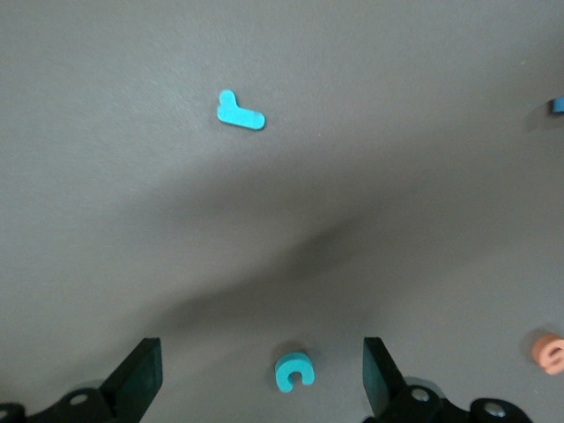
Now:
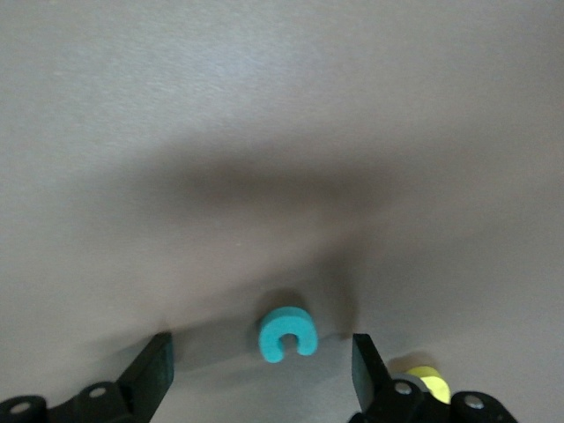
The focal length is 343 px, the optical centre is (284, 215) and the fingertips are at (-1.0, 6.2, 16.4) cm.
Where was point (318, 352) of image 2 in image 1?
[317, 381]
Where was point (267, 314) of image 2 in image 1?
[279, 358]
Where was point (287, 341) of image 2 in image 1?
[294, 377]
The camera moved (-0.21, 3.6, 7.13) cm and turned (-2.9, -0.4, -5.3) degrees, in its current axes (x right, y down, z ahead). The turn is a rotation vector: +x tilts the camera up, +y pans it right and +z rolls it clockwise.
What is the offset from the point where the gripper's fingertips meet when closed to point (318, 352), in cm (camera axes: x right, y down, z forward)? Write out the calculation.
Match in image 1: (317, 381)
Lens distortion: small
Without the rotation = (317, 381) rotated by (2.9, 0.4, 5.3) degrees = (304, 363)
Shift in x = 304 - 318 = -14 px
Pixels from centre = 304 - 284 = 20 px
Depth = (focal length × move right - pixels from centre × move ahead) / shift = (343 × (-0.21) - 20 × 7.13) / (-14) = (-72.03 - 142.6) / (-14) = -214.63 / (-14) = 15.3 cm
Right of the camera = (x - centre x) × depth / focal length = (318 - 284) × 15.3 / 343 = 1.5 cm
Down from the camera = (y - centre y) × depth / focal length = (352 - 215) × 15.3 / 343 = 6.1 cm
Offset = (right, down, depth) - fingertips = (1.5, 6.1, 15.3) - (-1.0, 6.2, 16.4) = (2.5, -0.1, -1.1) cm
Between the fingers? maybe
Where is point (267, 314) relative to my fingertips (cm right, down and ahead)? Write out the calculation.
Match in image 1: (279, 358)
Lens distortion: small, but the parallax is too slight for a reliable depth
Depth by eye ≈ 14.5 cm
Right of the camera = (x - centre x) × depth / focal length = (267 - 284) × 14.5 / 343 = -0.7 cm
Down from the camera = (y - centre y) × depth / focal length = (314 - 215) × 14.5 / 343 = 4.2 cm
Offset = (right, down, depth) - fingertips = (-0.7, 4.2, 14.5) - (-1.0, 6.2, 16.4) = (0.3, -2.0, -1.9) cm
Between the fingers? no
